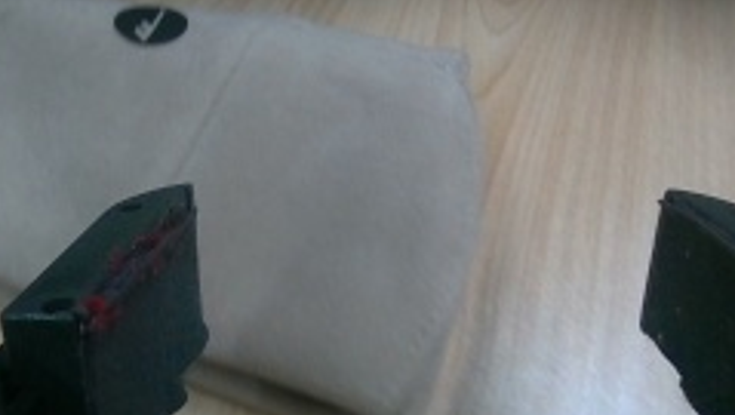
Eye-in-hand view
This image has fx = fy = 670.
Does the camera see point (127, 133) from a shorter distance than point (487, 284)? Answer in JSON.
Answer:
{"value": true}
Can you estimate how far point (136, 26) is from point (127, 133) in cm? Answer in JSON.
Answer:
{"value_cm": 2.2}
which one closer to camera, point (515, 96) or point (487, 327)? Answer in JSON.
Answer:
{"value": "point (487, 327)"}
Does point (678, 63) or point (465, 413) sit farther from the camera? Answer in JSON.
Answer:
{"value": "point (678, 63)"}
What is the distance between the camera and point (136, 26) in cm? Answer in JSON.
Answer:
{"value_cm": 11.8}
How far is it from point (515, 96) over to point (487, 327) in cm? Answer in JSON.
Answer:
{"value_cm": 7.1}
